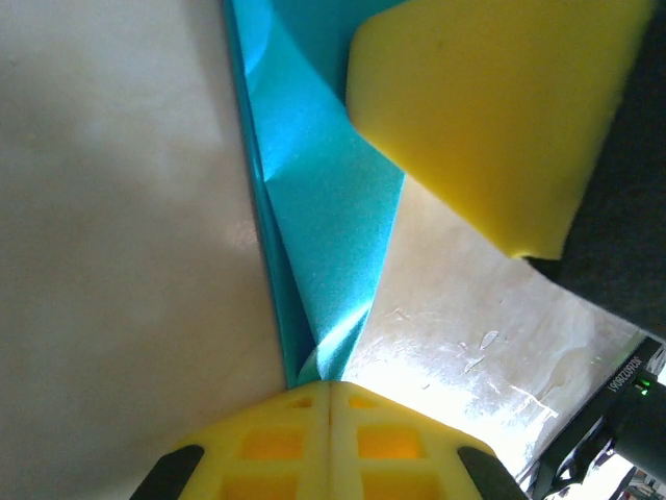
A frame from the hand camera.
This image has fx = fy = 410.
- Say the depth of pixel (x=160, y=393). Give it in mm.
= 68
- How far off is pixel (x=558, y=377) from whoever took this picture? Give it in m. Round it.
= 0.21
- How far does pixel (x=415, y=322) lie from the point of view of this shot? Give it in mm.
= 107
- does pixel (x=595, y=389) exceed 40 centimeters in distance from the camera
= No.
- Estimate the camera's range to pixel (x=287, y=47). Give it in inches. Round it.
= 2
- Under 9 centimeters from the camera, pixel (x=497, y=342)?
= No.
